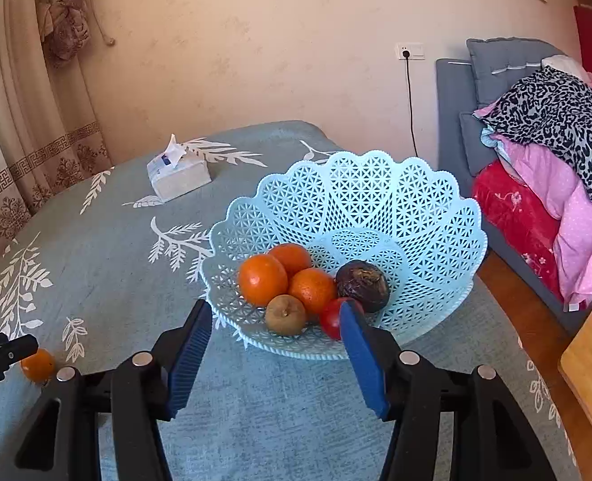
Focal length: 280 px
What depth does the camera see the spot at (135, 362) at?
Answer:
About 2.7 in.
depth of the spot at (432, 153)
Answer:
About 55.4 in.
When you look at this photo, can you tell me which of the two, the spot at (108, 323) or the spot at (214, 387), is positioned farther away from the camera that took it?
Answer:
The spot at (108, 323).
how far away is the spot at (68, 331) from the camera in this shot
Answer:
About 8.4 in.
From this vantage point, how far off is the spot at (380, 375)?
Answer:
About 2.8 in.
